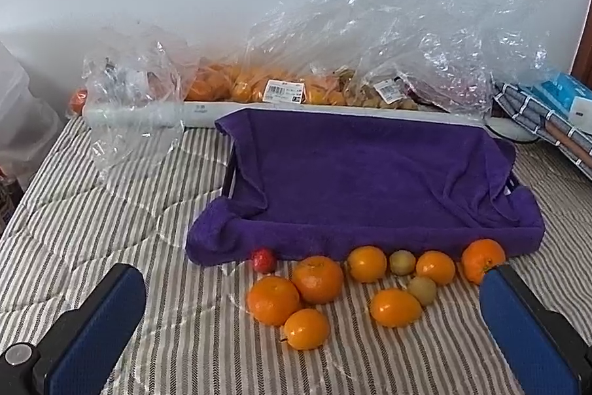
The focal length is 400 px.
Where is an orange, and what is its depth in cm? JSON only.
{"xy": [318, 275], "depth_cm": 31.3}
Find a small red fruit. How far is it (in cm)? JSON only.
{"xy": [263, 263], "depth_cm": 33.4}
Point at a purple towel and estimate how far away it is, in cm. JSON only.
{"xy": [318, 183], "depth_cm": 44.9}
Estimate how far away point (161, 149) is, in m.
0.481
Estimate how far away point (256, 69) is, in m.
0.604
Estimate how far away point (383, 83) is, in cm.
59.6
